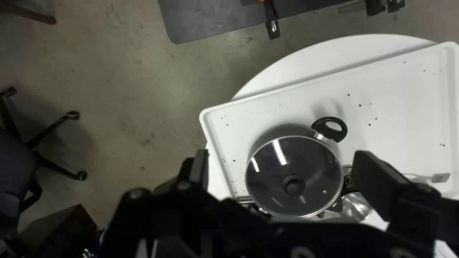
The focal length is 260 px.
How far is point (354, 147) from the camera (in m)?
0.757
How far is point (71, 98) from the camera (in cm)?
164.1
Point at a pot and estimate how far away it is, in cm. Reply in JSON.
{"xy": [294, 169], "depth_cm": 69.3}
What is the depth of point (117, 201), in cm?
193.3
